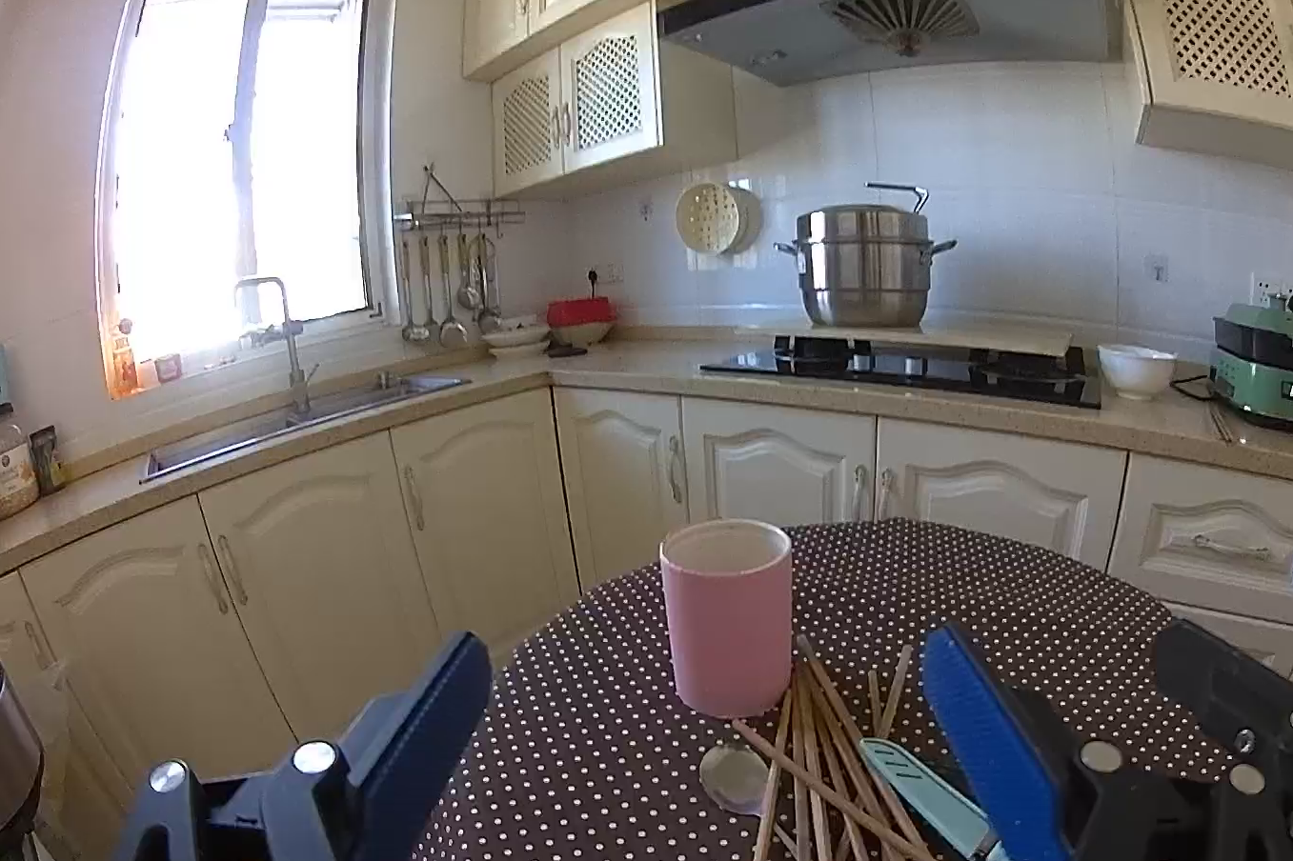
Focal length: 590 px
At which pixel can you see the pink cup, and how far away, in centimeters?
(725, 613), 34 centimeters
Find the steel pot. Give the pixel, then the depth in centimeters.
(868, 266), 107 centimeters
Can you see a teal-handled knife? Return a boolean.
true
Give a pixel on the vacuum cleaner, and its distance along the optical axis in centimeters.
I can't find the vacuum cleaner in this picture.
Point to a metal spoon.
(734, 778)
